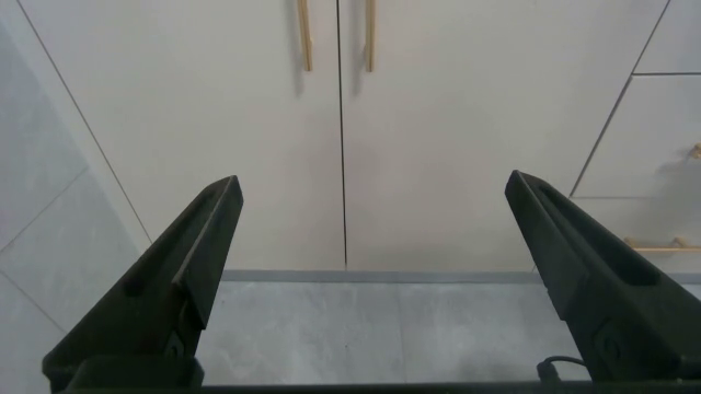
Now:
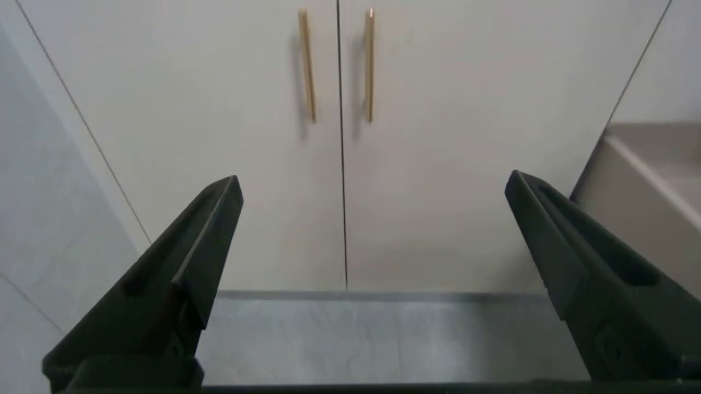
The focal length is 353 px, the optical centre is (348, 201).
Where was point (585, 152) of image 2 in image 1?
[605, 110]
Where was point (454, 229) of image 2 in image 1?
[461, 199]
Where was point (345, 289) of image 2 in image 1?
[345, 269]
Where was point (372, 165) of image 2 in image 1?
[374, 124]
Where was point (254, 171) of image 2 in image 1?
[246, 130]
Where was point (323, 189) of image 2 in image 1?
[321, 152]
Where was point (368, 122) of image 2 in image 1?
[369, 72]
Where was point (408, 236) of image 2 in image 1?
[411, 207]
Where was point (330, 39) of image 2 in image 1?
out of view
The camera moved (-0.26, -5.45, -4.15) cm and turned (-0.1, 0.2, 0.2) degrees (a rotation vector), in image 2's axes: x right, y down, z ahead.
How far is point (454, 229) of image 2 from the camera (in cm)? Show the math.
Same point in image 1: (461, 199)
Lens distortion: small
Corrected for the turn = (461, 199) rotated by (0.1, -0.2, -0.2) degrees = (460, 198)
Parallax in y = 198 - 229 = -31 px
Pixels from centre = 198 - 201 = -3 px
Depth = (focal length * move down - pixels from centre * move ahead) / parallax = (353 * (-5.45) - (-3) * (-4.15)) / (-31) = (-1923.85 - 12.45) / (-31) = -1936.3 / (-31) = 62.5 cm
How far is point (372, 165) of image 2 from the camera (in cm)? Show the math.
Same point in image 1: (374, 124)
Lens distortion: small
Corrected for the turn = (374, 124) rotated by (0.1, -0.2, -0.2) degrees = (373, 123)
Parallax in y = 123 - 165 = -42 px
Pixels from centre = 123 - 201 = -78 px
Depth = (focal length * move down - pixels from centre * move ahead) / parallax = (353 * (-5.45) - (-78) * (-4.15)) / (-42) = (-1923.85 - 323.7) / (-42) = -2247.55 / (-42) = 53.5 cm
